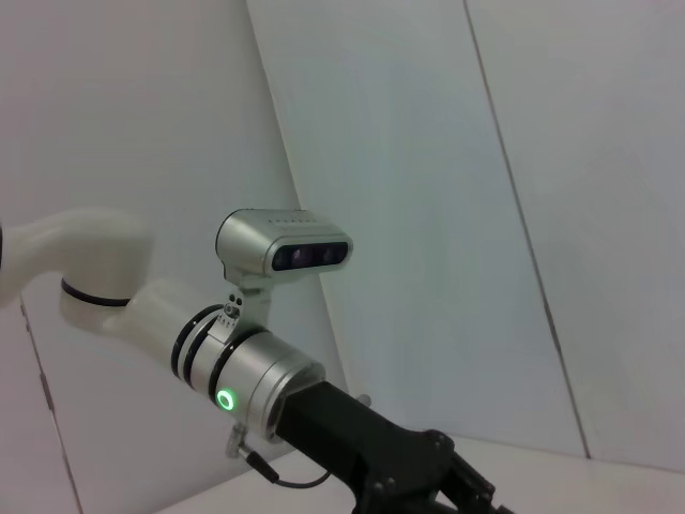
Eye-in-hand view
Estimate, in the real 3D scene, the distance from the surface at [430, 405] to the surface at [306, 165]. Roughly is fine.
0.35 m
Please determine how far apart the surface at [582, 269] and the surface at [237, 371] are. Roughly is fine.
0.32 m
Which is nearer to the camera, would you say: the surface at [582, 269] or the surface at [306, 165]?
the surface at [582, 269]
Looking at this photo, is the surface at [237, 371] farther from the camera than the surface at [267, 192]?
nope
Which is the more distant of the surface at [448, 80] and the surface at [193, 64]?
the surface at [193, 64]
